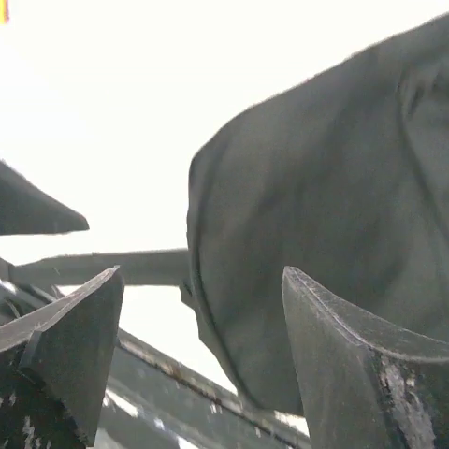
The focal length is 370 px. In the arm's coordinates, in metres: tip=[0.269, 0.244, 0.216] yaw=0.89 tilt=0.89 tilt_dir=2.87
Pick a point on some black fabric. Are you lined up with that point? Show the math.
Black fabric: at (366, 178)
Where the gripper would land, going straight down: (287, 241)
Gap right in the image: about 0.051 m
Gap up in the image: about 0.044 m
Image right, in the arm's axes = (cos(yaw), sin(yaw)) = (cos(0.89), sin(0.89)) = (0.629, 0.777)
Image up, in the arm's axes = (-sin(yaw), cos(yaw)) = (-0.777, 0.629)
Move = gap right * image right + gap up * image up = 0.051 * (0.629, 0.777) + 0.044 * (-0.777, 0.629) = (-0.002, 0.067) m
New position = tip + move = (0.269, 0.244) + (-0.002, 0.067) = (0.267, 0.311) m
Distance to move = sqrt((-0.002)^2 + 0.067^2) = 0.067 m
Lined up (within 0.02 m)? 0.067 >= 0.02, so no
